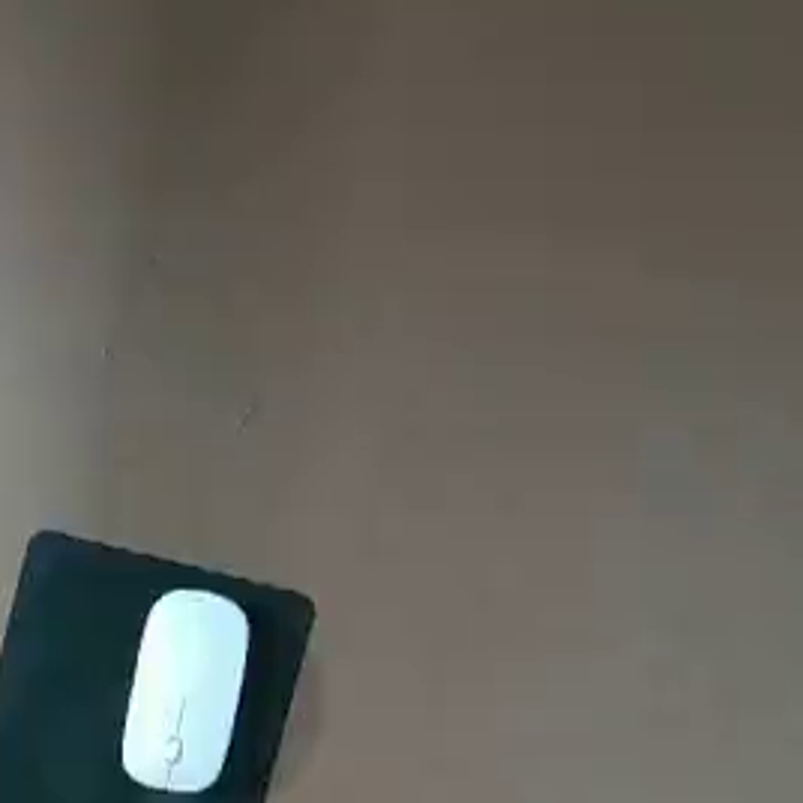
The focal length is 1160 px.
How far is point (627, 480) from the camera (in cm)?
65.7
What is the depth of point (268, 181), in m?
0.638
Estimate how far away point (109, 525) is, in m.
0.644
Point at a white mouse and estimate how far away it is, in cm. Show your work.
Position in the image: (193, 645)
Opposite edges: (168, 789), (204, 591)
Span in the image = sqrt((204 - 168)^2 + (789 - 591)^2) = 201 px
Real span: about 11.1 cm
Distance from the camera = focal length * real span / span in the image = 1160 * 11.1 / 201 = 64.1 cm
